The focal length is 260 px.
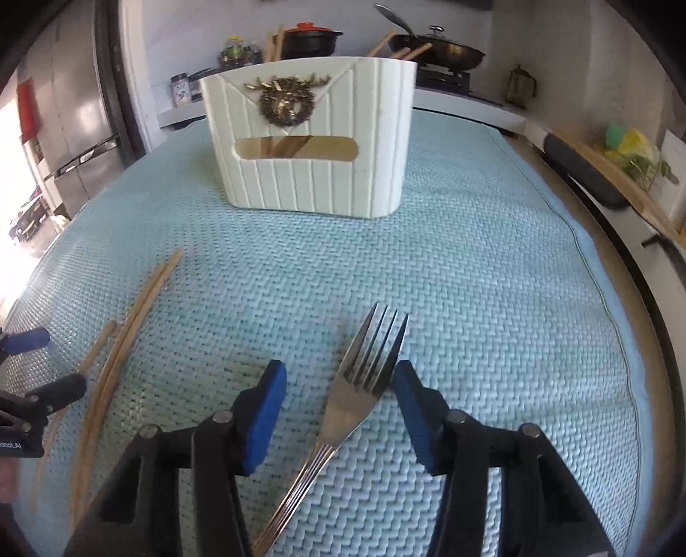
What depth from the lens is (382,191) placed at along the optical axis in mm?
181

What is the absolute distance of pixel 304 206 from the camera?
0.664ft

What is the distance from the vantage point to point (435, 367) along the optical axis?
12.6 cm

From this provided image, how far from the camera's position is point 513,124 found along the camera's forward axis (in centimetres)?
42.6

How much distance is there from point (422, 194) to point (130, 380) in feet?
0.914

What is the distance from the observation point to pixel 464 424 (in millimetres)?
69

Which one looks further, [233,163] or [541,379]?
[233,163]

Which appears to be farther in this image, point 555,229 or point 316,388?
point 555,229

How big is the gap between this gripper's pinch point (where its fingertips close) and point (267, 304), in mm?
58

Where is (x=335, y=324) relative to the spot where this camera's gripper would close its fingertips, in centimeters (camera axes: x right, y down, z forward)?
(-0.3, -2.1, 1.4)

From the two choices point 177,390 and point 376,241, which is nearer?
point 177,390

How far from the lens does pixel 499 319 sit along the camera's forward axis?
14.3cm

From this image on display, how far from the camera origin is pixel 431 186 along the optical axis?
9.49 inches

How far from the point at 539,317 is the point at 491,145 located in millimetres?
391

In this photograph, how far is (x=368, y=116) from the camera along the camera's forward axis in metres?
0.136

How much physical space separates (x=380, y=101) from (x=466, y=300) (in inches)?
5.31

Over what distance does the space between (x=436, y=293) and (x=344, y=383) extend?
0.263 feet

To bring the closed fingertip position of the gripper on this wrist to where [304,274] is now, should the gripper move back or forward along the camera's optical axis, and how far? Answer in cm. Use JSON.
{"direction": "forward", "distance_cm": 3.6}

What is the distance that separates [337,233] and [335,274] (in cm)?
4.3

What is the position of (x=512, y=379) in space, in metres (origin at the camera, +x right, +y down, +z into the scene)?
(0.097, 0.046, 0.119)

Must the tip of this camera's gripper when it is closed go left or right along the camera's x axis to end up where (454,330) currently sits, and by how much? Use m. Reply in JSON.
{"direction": "right", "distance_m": 0.065}

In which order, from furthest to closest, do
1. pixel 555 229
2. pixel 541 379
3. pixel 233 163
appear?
pixel 555 229
pixel 233 163
pixel 541 379

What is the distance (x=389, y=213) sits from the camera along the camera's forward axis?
0.202m

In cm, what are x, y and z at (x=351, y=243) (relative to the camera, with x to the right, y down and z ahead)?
(0.9, -3.8, 18.5)

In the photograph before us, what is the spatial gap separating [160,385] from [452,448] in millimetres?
144

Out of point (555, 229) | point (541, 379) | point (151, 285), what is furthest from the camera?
point (555, 229)

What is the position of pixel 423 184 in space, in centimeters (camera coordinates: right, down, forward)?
(8.6, -11.4, 24.3)
